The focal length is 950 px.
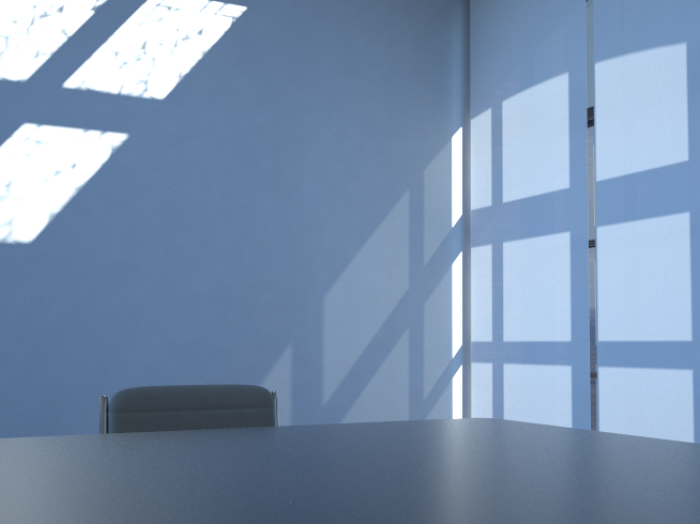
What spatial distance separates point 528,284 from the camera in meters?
5.62

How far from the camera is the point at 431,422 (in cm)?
289

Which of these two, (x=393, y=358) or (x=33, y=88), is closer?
(x=33, y=88)

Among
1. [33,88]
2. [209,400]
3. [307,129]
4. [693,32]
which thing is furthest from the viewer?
[307,129]

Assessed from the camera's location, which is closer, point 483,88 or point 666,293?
point 666,293

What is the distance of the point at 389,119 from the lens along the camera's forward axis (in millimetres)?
6160

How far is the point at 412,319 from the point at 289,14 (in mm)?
2061

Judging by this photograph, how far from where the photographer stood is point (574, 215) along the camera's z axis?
5.25m

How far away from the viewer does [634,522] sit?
4.13 ft

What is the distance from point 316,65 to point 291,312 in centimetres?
155

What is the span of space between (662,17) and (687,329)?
158cm

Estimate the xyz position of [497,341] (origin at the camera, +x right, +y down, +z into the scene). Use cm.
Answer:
(92, 50, 590)

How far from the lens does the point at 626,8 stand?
4.93m

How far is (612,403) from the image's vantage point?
488 centimetres

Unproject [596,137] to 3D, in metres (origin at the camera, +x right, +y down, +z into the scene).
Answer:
(1.35, -0.68, 5.10)

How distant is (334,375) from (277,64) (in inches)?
76.3

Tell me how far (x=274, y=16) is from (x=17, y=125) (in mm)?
1657

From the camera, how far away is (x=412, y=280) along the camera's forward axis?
6145 mm

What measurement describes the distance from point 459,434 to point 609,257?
2.72m

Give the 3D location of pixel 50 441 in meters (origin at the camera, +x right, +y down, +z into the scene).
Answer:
(-0.74, 0.45, 2.41)

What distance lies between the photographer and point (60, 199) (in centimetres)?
527

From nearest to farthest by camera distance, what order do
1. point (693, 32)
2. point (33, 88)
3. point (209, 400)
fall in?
1. point (209, 400)
2. point (693, 32)
3. point (33, 88)

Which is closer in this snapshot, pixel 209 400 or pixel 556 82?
pixel 209 400
